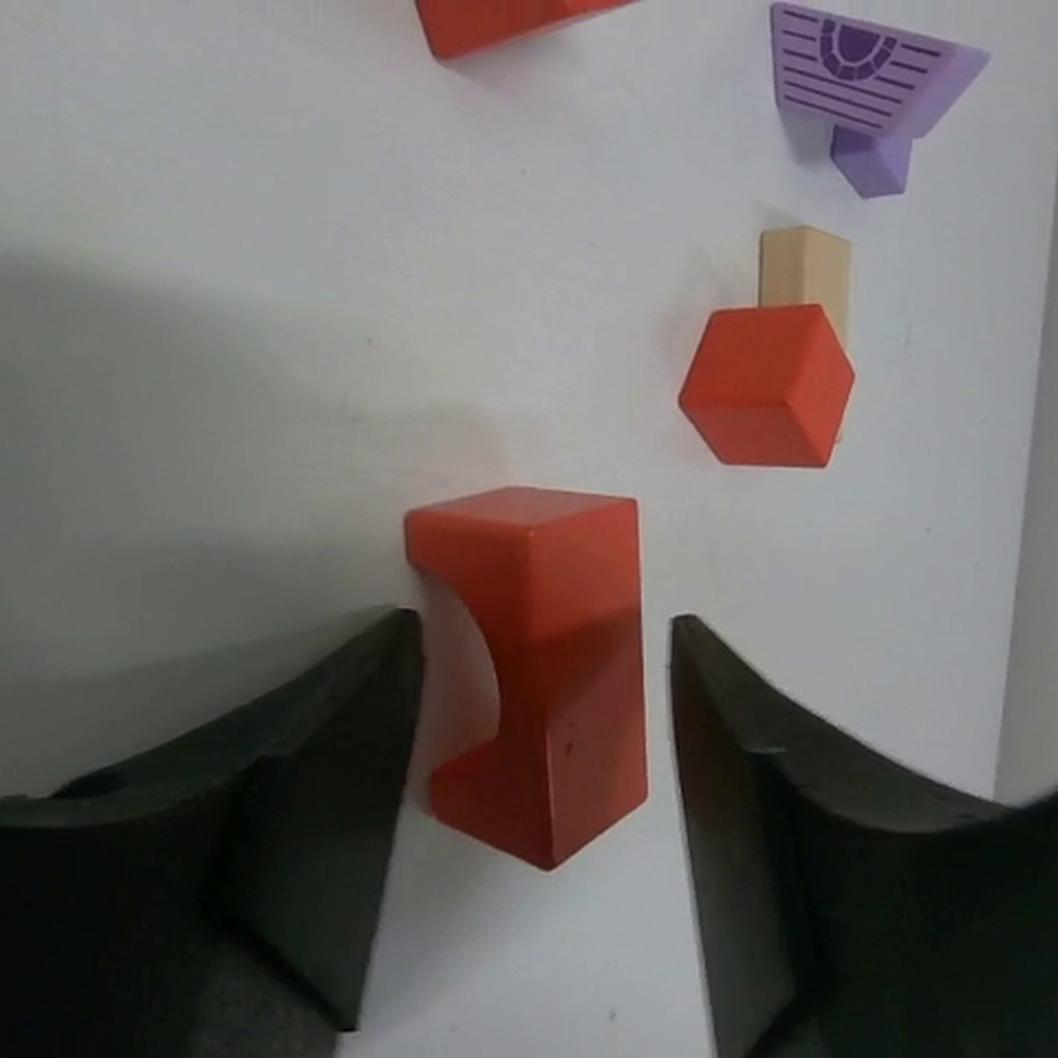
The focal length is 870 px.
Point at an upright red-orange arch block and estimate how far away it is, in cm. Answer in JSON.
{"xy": [534, 662], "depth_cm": 13.5}
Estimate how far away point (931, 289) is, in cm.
35.1
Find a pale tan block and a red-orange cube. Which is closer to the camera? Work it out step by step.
Pale tan block: at (807, 270), depth ≈ 23.3 cm
Red-orange cube: at (765, 386), depth ≈ 20.2 cm
Compare the depths: 20.2 < 23.3
Closer to the camera: red-orange cube
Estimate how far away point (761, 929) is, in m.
0.073
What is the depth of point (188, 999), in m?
0.067
